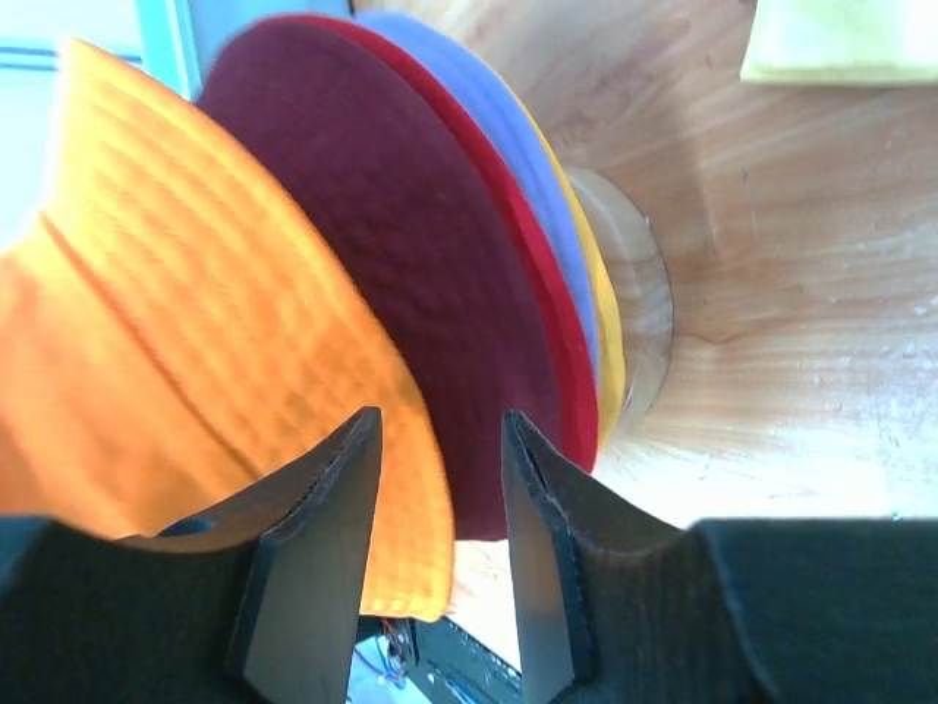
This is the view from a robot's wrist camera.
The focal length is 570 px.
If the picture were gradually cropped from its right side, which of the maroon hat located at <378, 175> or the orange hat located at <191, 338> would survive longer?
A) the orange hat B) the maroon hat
A

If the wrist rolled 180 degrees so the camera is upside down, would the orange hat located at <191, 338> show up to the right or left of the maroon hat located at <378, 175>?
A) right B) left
A

